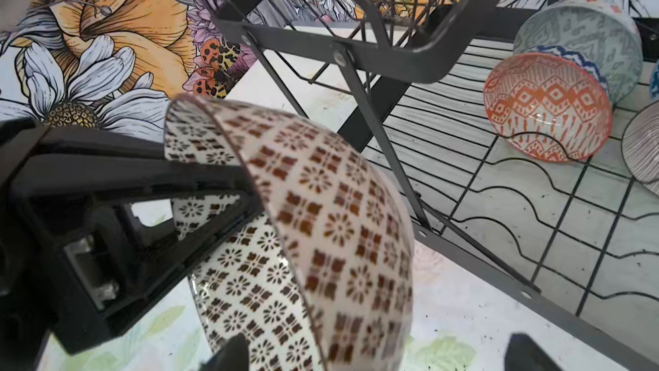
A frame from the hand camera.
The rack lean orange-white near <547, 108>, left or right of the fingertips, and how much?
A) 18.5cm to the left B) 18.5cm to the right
B)
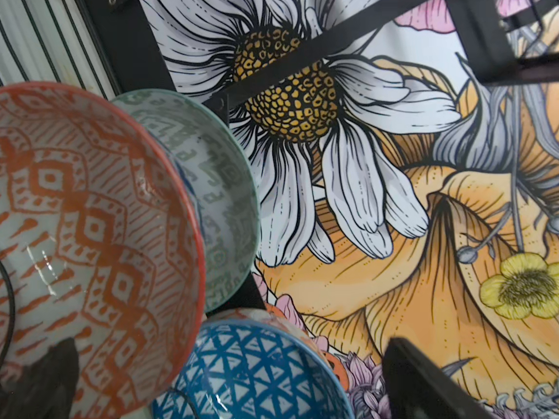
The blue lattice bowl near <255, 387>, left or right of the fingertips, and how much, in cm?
1.9cm to the right.
